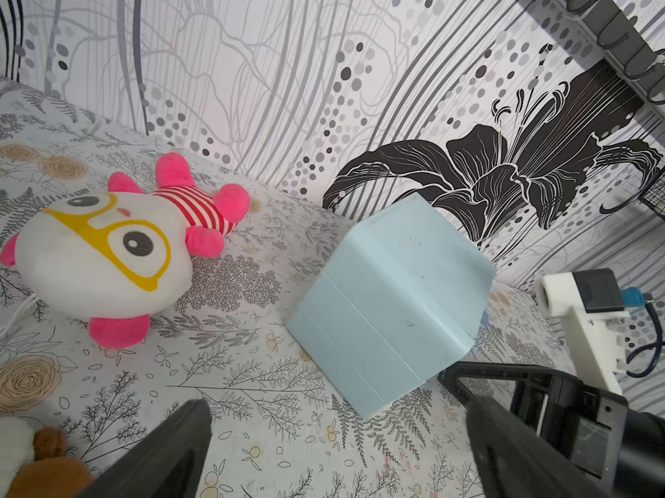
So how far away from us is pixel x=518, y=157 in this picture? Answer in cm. approximately 52.9 cm
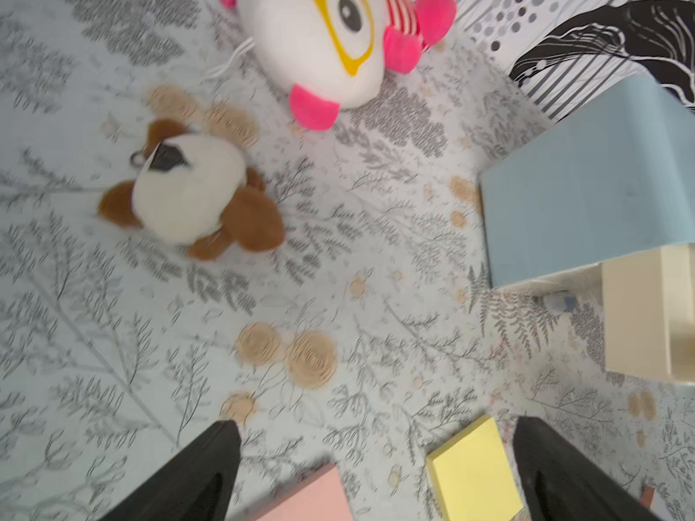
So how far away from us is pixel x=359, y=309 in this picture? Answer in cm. approximately 25.3 cm
